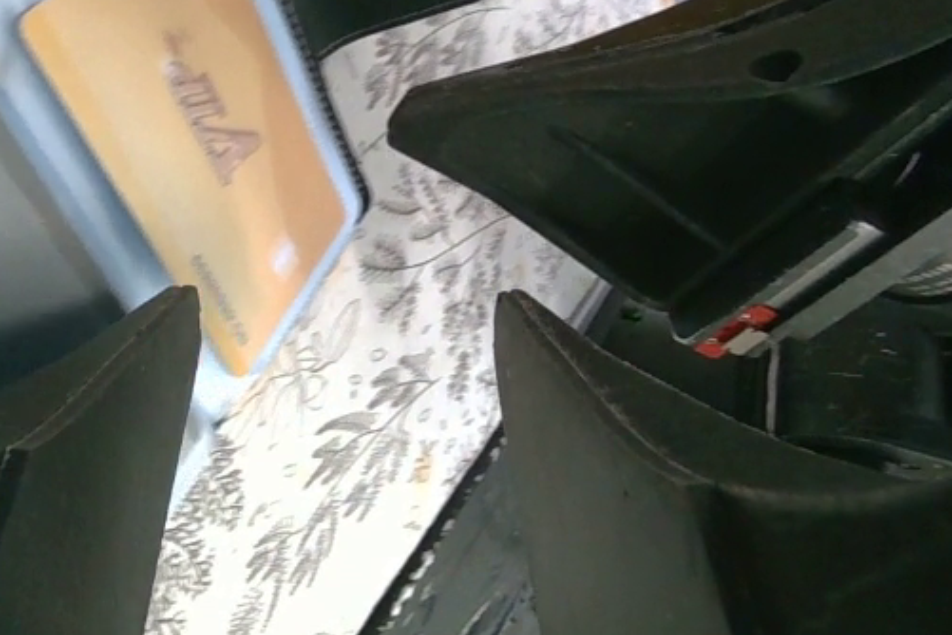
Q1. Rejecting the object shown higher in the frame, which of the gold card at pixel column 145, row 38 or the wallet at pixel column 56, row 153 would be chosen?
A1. the wallet

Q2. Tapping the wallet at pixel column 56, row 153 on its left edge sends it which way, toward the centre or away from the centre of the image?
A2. toward the centre

